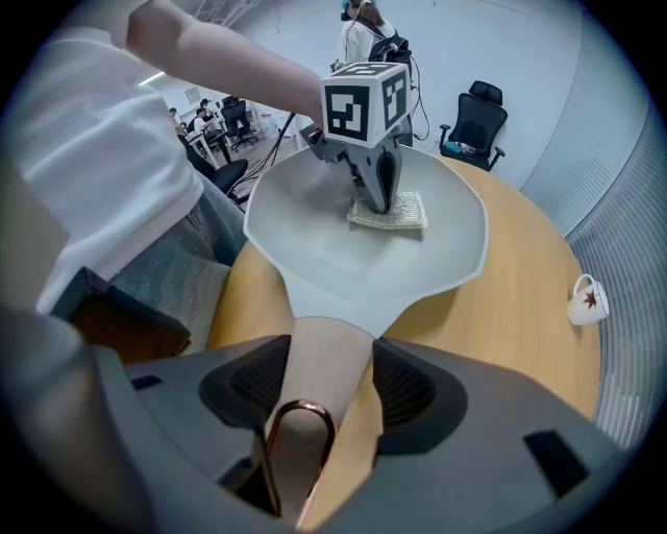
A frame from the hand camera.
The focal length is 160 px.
1. What's the z-distance of pixel x=465, y=207 from the camera in centimeters? Roughly is fine. Number only.
19
2. What's the camera depth reading for pixel x=334, y=174 in centimeters? Roughly is fine. Number only.
27
3. Is it the case that pixel x=293, y=339 is closer to the camera than pixel x=428, y=228?
Yes.
4. Checking: how far is pixel x=400, y=158 from my camera right now in centimeters? Roughly is fine. Number only.
20
5. Estimate depth: pixel x=257, y=322. (Unit: centimeters) Roughly is fine. Number only.
20
6. Give the 3D distance separating pixel x=428, y=228 and pixel x=465, y=207. (Unit: centimeters) Roughly is fine. Number only.
7
7. So how far is pixel x=219, y=366 from pixel x=334, y=174 in centimeters? Roughly is fine. Number only.
30
